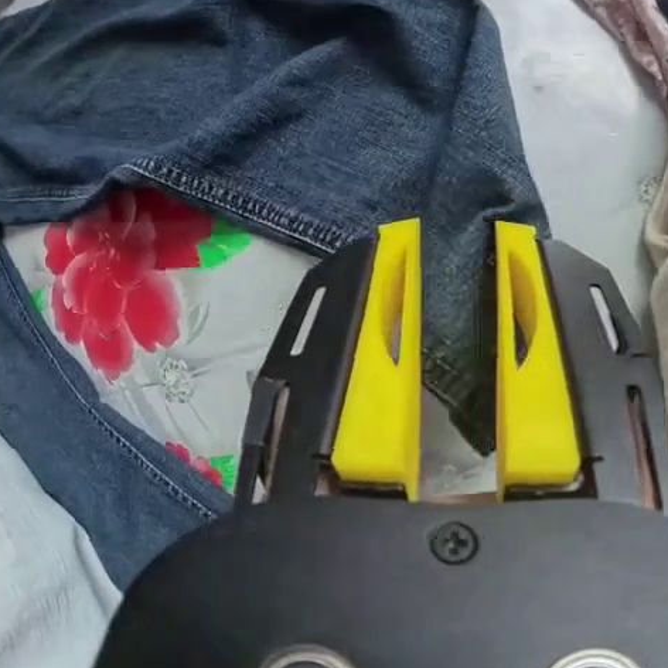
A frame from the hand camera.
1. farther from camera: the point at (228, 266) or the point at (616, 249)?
The point at (228, 266)
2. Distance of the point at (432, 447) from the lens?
Approximately 267 mm
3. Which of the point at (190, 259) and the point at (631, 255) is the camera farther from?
The point at (190, 259)
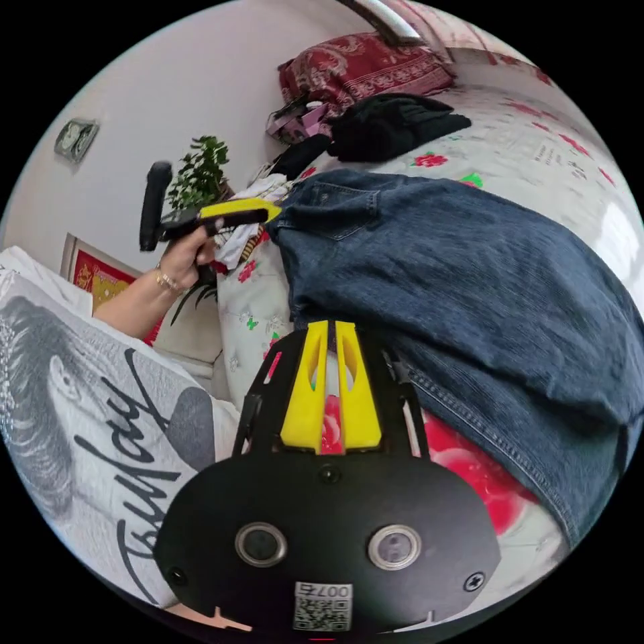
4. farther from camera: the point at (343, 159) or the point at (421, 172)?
The point at (343, 159)
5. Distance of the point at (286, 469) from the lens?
Approximately 45 mm
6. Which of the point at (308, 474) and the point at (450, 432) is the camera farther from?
The point at (450, 432)
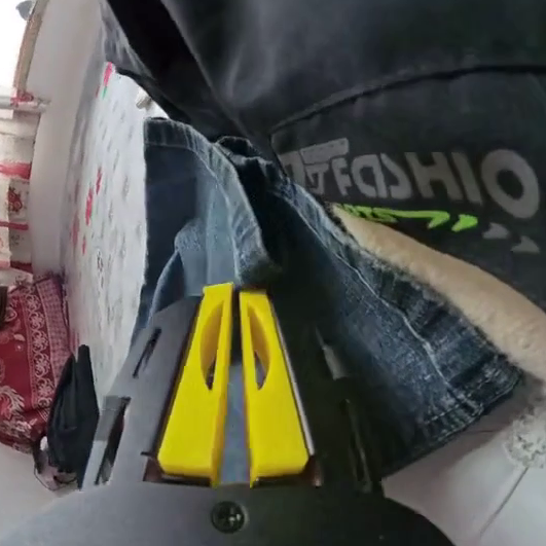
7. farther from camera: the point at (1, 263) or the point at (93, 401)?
The point at (1, 263)
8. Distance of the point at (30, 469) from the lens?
Approximately 1198 mm
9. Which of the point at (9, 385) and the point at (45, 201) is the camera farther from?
The point at (45, 201)
